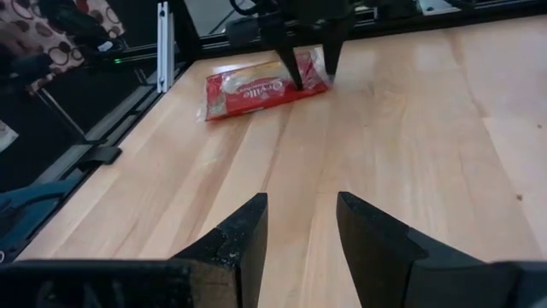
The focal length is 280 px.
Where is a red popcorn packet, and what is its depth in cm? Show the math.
Location: (249, 89)
Opposite edges: (206, 100), (323, 69)
Apparent size = sqrt((323 - 206)^2 + (100 - 69)^2) = 121 px
Real size: about 16.5 cm
Depth = focal length * real size / apparent size = 280 * 16.5 / 121 = 38.2 cm
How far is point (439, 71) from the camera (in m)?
0.316
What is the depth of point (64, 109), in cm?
191.8
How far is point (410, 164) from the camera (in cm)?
23.1
